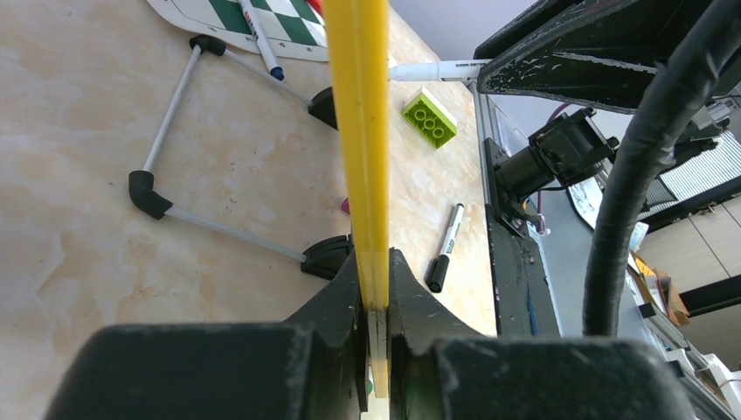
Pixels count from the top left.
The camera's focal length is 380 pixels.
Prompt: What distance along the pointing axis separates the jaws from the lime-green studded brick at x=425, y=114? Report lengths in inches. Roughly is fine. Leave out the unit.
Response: 12

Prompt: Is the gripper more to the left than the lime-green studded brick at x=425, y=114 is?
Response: yes

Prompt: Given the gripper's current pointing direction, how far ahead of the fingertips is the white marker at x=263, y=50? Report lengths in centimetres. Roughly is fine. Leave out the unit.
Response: 22

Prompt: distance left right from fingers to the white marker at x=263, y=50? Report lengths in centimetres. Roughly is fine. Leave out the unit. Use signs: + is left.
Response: 9

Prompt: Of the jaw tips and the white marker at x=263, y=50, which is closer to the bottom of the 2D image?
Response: the jaw tips

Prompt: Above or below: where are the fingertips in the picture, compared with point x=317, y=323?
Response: above

